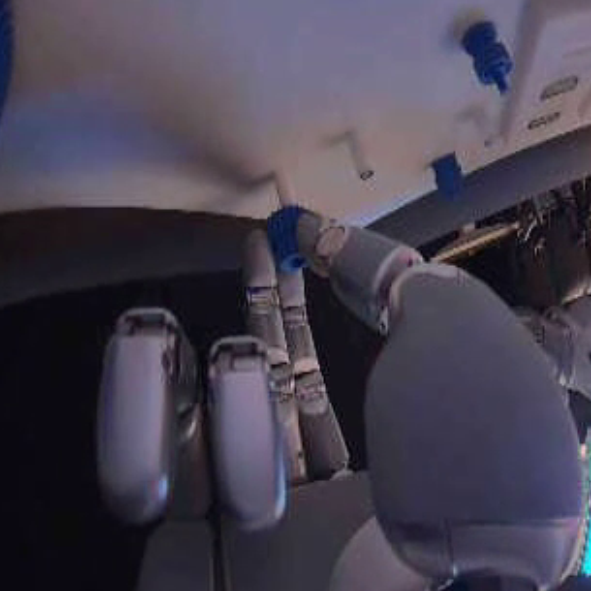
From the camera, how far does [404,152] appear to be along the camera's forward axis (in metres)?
0.152

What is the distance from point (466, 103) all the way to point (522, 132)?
2.95 inches

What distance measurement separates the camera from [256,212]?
0.171m

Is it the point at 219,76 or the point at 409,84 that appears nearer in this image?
the point at 219,76

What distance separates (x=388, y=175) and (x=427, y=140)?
41 mm

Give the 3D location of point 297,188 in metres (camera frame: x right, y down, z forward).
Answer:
(0.000, -0.053, 0.162)

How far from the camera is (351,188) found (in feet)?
0.610

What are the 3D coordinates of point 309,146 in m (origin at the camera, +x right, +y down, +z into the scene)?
(0.005, -0.059, 0.124)

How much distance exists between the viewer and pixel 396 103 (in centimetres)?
10.6

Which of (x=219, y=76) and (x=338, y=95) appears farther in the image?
(x=338, y=95)

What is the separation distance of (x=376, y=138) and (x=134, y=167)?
11.8 cm

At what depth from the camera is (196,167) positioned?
0.109m

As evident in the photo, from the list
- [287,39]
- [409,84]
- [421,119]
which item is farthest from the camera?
[421,119]

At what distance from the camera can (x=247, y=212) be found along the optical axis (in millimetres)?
166

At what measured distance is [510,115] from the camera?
0.114 metres

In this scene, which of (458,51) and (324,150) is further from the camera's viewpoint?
(324,150)

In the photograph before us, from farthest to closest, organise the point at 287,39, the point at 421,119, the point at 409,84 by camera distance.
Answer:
the point at 421,119 > the point at 409,84 > the point at 287,39

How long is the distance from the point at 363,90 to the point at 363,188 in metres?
0.100

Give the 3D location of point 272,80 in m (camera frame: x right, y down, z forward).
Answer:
(-0.010, -0.059, 0.081)

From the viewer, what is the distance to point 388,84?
0.306 ft

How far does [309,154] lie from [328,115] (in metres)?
0.026

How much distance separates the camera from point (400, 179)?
0.193 metres

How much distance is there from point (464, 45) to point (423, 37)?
0.021 m
